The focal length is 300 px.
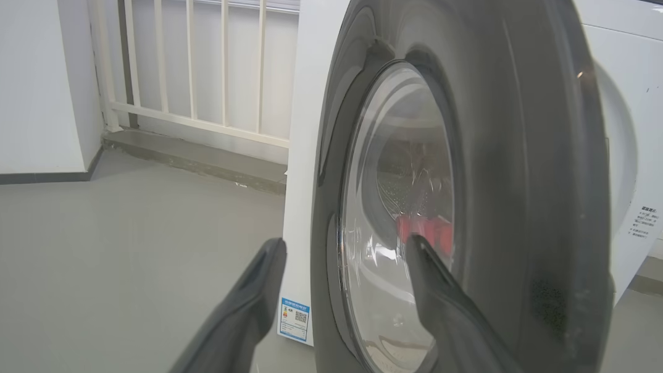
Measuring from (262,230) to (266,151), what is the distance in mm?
563

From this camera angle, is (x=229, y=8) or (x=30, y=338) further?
(x=229, y=8)

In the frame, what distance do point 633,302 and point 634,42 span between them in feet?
3.798

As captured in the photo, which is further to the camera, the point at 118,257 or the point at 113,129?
the point at 113,129

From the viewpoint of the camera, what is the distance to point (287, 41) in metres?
1.351

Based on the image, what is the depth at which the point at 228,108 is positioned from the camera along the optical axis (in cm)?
155.7

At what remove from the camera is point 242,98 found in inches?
59.47

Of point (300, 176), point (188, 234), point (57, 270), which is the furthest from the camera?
point (188, 234)

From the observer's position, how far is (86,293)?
2.543 ft

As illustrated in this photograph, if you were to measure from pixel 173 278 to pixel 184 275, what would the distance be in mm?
32

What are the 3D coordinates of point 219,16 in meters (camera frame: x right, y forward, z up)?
(-0.486, 1.404, 0.743)

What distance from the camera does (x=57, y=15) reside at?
1.205 m

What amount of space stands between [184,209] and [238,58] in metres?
0.720

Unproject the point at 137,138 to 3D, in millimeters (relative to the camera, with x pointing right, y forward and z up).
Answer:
(-1067, 1756, 261)

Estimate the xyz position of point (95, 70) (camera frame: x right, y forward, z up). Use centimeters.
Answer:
(-117.1, 159.9, 57.6)

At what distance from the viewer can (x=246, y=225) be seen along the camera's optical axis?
119.8 cm

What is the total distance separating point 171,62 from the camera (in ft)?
5.126

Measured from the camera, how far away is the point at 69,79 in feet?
4.283

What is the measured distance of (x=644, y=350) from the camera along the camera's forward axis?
29.21 inches

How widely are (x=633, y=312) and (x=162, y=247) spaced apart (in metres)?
1.644

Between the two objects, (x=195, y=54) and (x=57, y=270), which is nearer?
(x=57, y=270)

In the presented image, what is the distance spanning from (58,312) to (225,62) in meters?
1.165

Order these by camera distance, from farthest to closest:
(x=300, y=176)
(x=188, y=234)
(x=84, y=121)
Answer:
(x=84, y=121) → (x=188, y=234) → (x=300, y=176)
